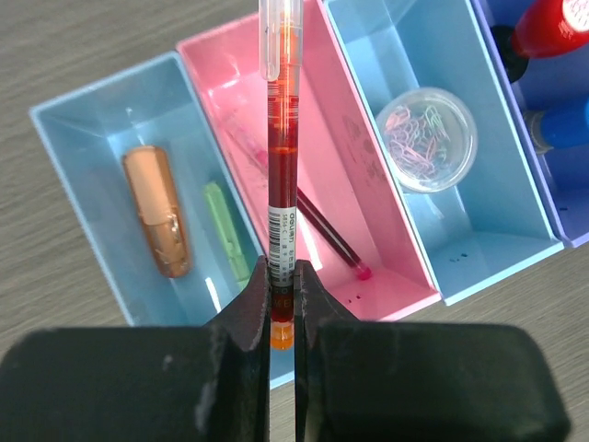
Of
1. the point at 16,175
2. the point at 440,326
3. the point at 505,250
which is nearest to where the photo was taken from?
the point at 440,326

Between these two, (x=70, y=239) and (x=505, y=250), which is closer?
(x=505, y=250)

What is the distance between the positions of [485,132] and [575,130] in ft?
0.17

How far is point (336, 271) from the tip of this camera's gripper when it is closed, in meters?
0.11

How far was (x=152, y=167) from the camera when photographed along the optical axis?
8.74 inches

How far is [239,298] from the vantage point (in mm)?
102

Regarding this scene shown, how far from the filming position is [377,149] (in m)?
0.18

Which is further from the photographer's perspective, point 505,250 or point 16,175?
point 16,175

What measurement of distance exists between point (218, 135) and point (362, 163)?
3.30 inches

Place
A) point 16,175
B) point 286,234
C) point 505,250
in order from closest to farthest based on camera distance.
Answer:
point 286,234 → point 505,250 → point 16,175

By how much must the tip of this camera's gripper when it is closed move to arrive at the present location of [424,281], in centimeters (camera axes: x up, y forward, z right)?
(-1.3, 4.2, 7.2)

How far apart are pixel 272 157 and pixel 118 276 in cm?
11.7

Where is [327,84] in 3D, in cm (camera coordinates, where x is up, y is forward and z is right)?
(8.1, 21.1, 1.9)

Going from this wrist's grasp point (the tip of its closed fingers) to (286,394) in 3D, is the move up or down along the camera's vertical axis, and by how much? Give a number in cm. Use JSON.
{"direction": "down", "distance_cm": 10.4}

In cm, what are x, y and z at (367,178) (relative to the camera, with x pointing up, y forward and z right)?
(2.6, 21.0, 4.2)

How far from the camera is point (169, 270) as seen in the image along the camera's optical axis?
231mm

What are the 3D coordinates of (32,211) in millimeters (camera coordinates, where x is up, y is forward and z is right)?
(8, 232, -171)

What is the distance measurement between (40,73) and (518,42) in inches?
11.67

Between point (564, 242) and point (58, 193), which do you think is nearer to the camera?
point (564, 242)

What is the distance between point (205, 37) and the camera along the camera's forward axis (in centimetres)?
17.0

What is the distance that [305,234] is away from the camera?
248mm

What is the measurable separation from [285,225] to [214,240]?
13.8 cm

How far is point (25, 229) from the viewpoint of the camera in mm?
232

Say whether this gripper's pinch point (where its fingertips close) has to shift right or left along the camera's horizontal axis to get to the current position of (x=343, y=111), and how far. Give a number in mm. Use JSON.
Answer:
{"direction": "right", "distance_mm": 30}

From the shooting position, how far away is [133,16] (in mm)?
234

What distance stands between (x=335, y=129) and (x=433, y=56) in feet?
0.25

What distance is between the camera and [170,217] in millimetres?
226
